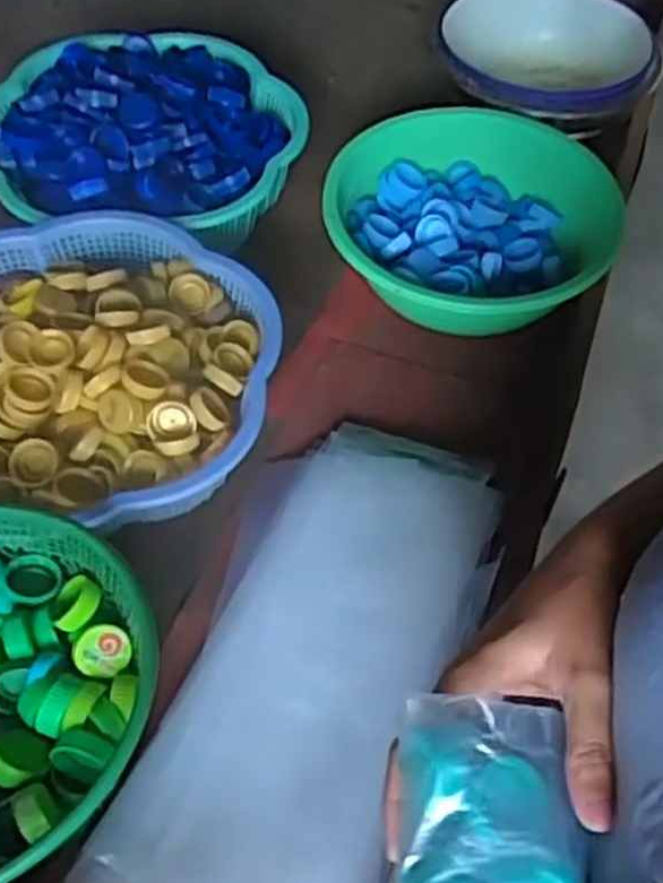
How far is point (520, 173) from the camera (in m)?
0.696
